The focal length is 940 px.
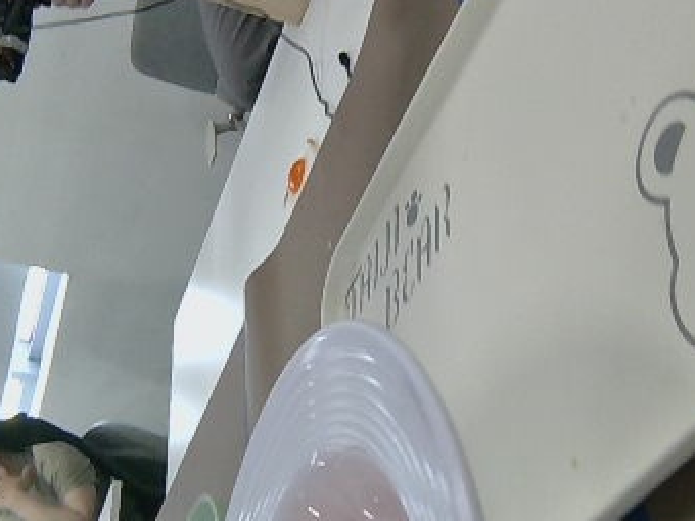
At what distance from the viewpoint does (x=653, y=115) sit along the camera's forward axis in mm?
313

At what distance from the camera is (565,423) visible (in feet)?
1.066

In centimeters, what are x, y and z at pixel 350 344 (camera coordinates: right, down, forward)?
(0.1, 2.1, 23.2)

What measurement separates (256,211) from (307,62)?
22.2 cm

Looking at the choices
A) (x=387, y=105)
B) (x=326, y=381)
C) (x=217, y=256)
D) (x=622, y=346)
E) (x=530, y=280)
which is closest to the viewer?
(x=326, y=381)

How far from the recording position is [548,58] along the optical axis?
390mm

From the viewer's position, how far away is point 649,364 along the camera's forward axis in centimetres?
28.8

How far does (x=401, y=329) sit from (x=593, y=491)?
19.0 centimetres

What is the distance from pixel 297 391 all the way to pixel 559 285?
0.127 meters

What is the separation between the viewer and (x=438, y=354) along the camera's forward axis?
1.423 ft

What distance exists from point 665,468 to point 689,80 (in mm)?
124

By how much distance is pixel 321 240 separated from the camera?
64.6cm

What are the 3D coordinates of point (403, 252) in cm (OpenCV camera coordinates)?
(3.0, -0.4, 49.8)

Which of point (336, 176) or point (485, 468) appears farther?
point (336, 176)

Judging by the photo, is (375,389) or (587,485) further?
(587,485)

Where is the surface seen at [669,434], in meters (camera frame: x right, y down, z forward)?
(0.095, 0.051, 0.272)

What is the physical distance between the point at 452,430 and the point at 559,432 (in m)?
0.163

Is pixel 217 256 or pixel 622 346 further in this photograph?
pixel 217 256

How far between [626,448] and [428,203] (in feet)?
0.700

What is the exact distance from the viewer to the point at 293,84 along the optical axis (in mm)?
1281

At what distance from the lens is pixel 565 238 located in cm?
35.0

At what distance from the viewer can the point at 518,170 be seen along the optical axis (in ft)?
1.299

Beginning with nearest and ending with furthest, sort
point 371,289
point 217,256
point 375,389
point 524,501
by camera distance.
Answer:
point 375,389, point 524,501, point 371,289, point 217,256
